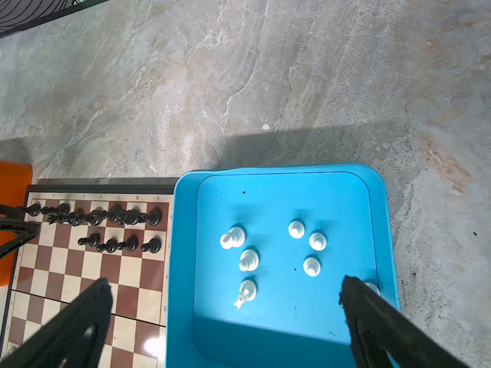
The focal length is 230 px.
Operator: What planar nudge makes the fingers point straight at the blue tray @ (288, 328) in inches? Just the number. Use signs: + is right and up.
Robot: (2.5, -6.1)
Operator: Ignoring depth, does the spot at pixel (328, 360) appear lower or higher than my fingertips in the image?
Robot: Lower
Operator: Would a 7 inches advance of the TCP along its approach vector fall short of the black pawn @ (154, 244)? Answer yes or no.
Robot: No
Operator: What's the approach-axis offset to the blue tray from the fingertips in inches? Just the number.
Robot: 2.8
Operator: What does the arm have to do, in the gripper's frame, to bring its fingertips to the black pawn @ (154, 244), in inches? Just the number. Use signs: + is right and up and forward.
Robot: (-3.1, -4.7, 5.5)
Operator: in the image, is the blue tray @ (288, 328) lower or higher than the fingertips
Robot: Lower
